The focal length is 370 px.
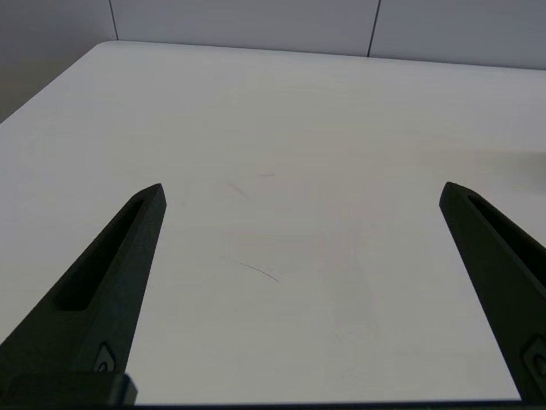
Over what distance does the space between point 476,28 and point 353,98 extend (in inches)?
10.90

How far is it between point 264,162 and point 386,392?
0.222m

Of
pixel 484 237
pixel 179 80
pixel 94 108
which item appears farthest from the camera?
pixel 179 80

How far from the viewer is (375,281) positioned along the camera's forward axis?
0.244m

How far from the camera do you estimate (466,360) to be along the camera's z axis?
0.667 feet

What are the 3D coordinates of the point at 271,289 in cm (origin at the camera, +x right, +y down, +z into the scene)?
(-0.1, 5.4, 23.5)

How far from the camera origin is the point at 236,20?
1.863 ft

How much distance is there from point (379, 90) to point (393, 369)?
389 mm

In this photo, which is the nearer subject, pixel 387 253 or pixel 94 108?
pixel 387 253

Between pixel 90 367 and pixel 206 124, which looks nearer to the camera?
pixel 90 367

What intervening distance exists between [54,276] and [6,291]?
26 mm

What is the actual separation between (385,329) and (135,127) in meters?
0.311

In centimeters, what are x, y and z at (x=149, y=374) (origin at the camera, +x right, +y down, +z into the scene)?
(-6.4, 8.8, 19.0)

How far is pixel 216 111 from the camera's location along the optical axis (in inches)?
16.50

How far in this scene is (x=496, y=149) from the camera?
0.387m

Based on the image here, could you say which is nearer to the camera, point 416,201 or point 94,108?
point 416,201

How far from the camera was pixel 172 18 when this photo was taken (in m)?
0.568

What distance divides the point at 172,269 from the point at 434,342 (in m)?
0.169

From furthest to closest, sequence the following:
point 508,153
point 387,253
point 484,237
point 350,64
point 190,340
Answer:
point 350,64 > point 508,153 > point 387,253 > point 190,340 > point 484,237

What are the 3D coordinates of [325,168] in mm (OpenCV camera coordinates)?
(49, -34, 344)

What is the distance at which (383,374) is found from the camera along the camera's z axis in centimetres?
19.5

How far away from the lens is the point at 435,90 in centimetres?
50.5

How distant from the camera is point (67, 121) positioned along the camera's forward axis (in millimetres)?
389
